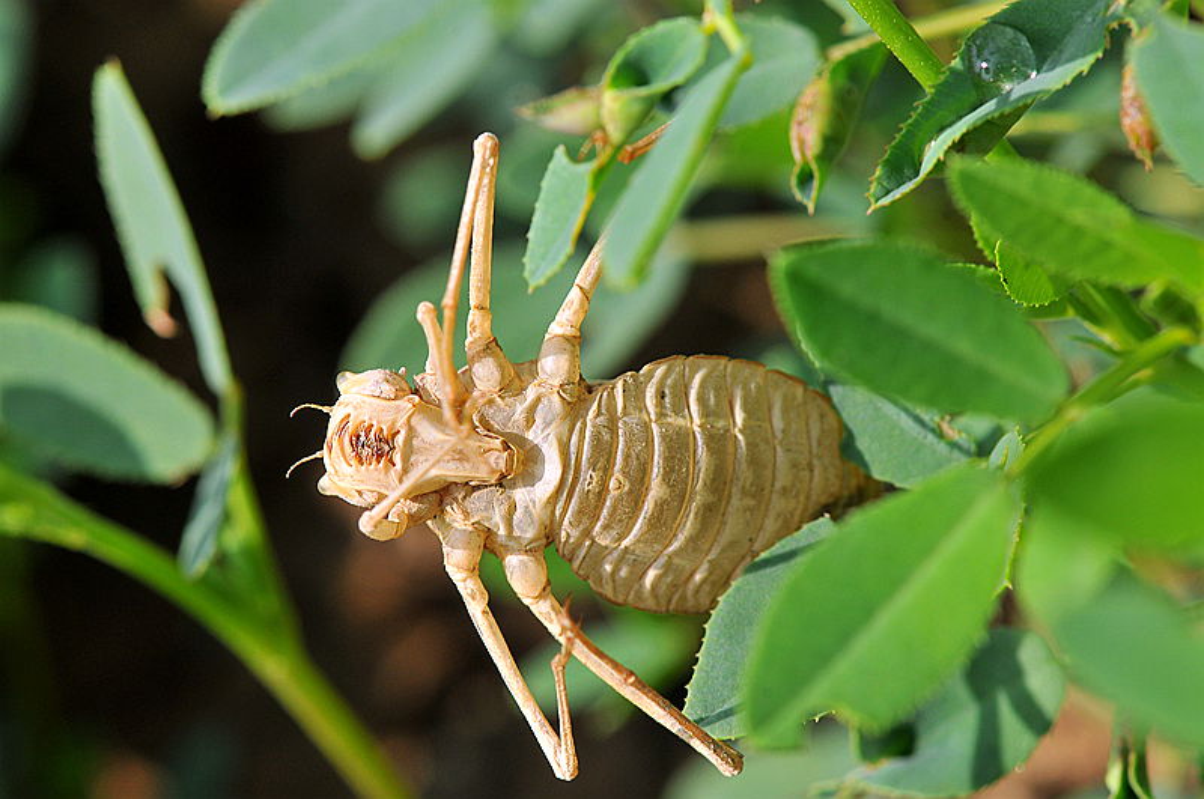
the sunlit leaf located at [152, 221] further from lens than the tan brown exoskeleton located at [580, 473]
yes
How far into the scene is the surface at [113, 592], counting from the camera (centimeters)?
21.9 cm
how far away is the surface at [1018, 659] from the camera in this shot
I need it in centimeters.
12.0 cm
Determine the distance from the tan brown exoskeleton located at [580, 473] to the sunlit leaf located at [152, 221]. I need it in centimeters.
4.4 cm
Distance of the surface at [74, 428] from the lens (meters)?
0.149 m
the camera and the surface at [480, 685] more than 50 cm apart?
no
